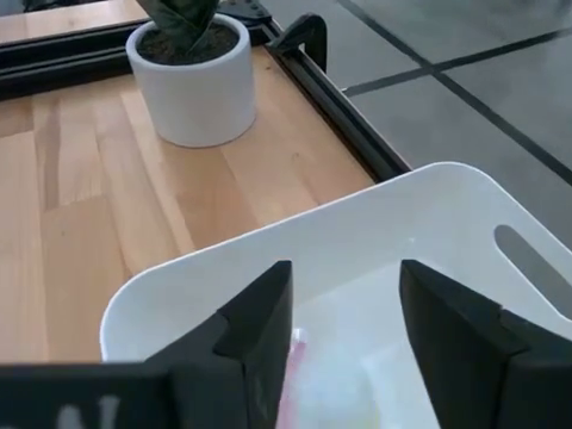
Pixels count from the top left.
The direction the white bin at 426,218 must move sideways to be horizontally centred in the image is left.
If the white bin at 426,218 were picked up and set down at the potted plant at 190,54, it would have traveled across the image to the left.
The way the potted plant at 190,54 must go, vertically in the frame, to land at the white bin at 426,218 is down.
